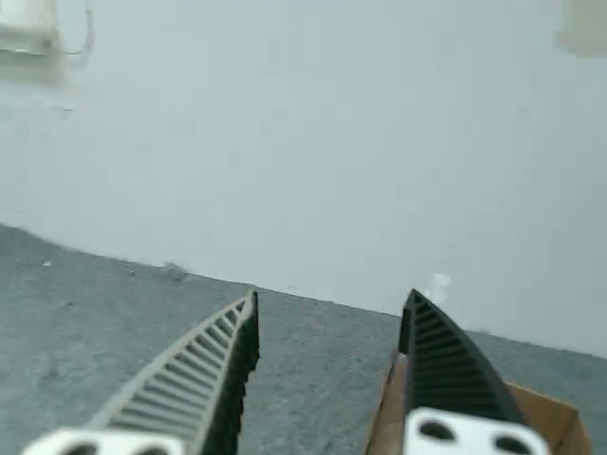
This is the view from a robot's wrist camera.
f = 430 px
What's the camera's distance to the spot at (x=127, y=138)? Answer: 56.7 centimetres.
the depth at the spot at (x=137, y=276)? Answer: 56.5 centimetres.
Distance of the spot at (x=90, y=388) from the lens? Answer: 38.0 centimetres.
